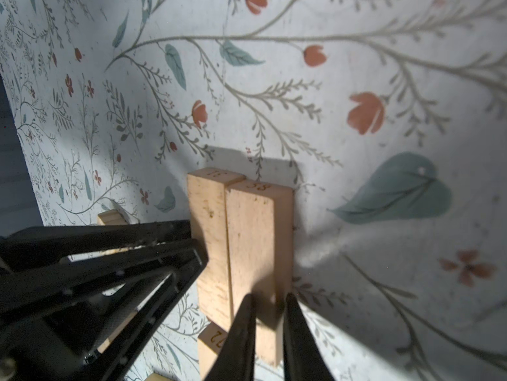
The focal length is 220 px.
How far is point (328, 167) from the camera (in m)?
0.078
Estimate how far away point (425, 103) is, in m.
0.059
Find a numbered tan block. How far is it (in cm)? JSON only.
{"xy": [258, 202], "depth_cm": 8.1}
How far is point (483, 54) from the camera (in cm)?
5.1
